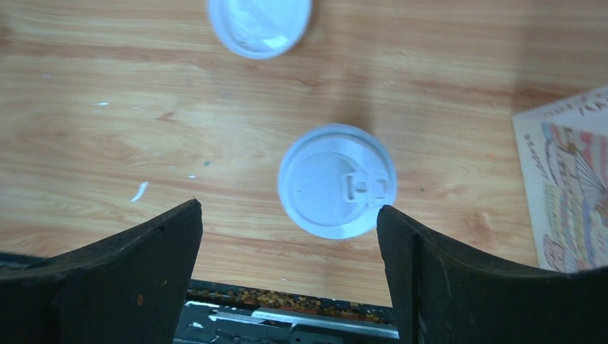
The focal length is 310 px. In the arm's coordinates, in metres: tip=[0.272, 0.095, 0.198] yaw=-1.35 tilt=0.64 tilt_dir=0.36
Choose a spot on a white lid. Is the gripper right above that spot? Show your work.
White lid: at (336, 171)
Spot straight below the gripper: (306, 168)
Offset right in the image ≈ 0.022 m
Offset up in the image ≈ -0.001 m
Image right, in the arm's axes = (cos(yaw), sin(yaw)) = (cos(-1.35), sin(-1.35)) = (0.219, -0.976)
Image up, in the arm's axes = (-sin(yaw), cos(yaw)) = (0.976, 0.219)
Move = offset right · image right + offset up · image up = 0.022 · (0.219, -0.976) + (-0.001) · (0.976, 0.219) = (0.004, -0.022) m
Target = tip + move = (0.272, 0.095) + (0.004, -0.022) = (0.276, 0.073) m
Length of the move = √(0.004² + (-0.022)²) = 0.022 m
Lined up (within 0.02 m)? 0.022 ≥ 0.02, so no
